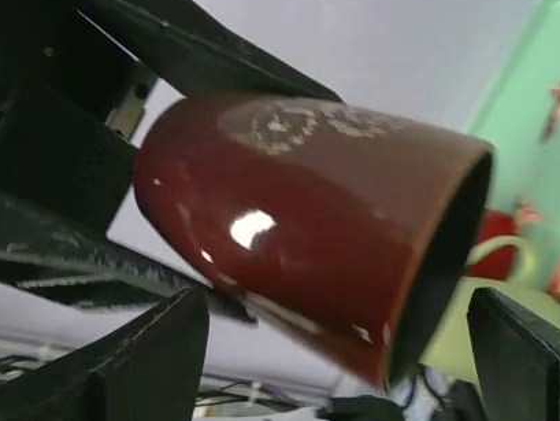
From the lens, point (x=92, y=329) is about 724 mm away.
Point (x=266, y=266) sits 133 mm from the camera.
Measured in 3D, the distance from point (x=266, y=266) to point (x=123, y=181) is 101 mm.
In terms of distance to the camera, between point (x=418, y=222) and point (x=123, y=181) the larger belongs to point (x=123, y=181).
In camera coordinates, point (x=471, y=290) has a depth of 425 mm.
